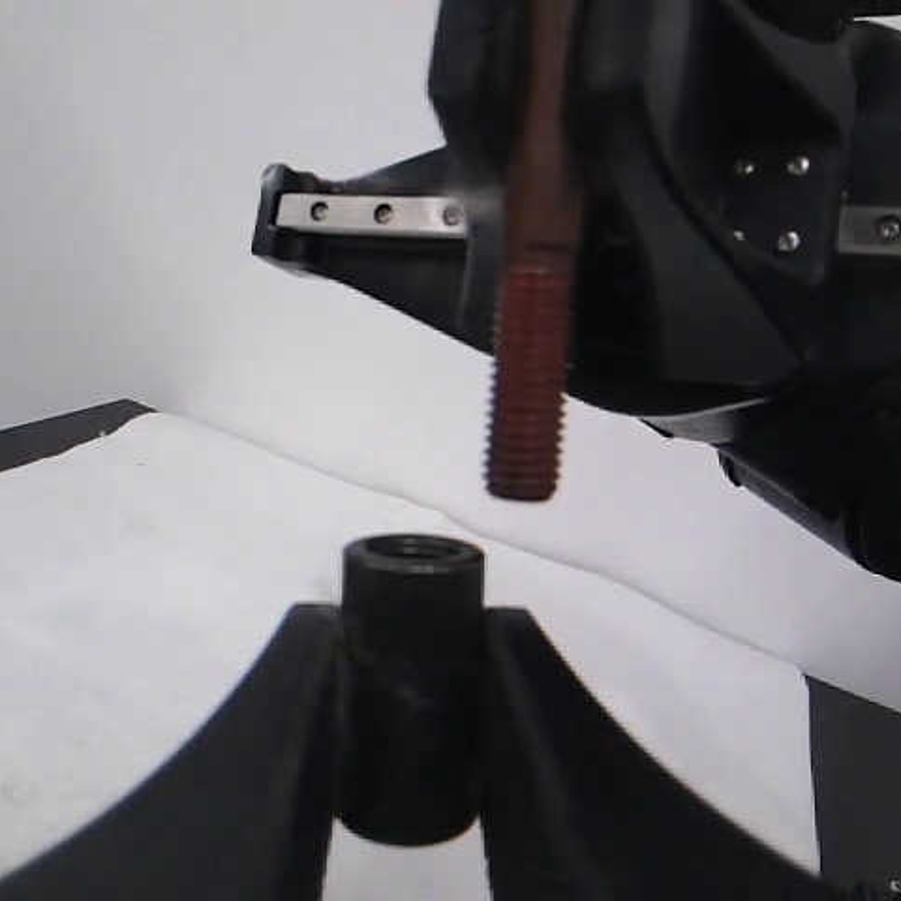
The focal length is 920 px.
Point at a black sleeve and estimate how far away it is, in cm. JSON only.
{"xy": [412, 721], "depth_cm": 10.4}
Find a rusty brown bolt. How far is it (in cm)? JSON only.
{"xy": [530, 376], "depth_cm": 10.8}
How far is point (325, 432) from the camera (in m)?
0.82
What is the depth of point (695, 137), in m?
0.12
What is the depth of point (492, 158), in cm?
10.8
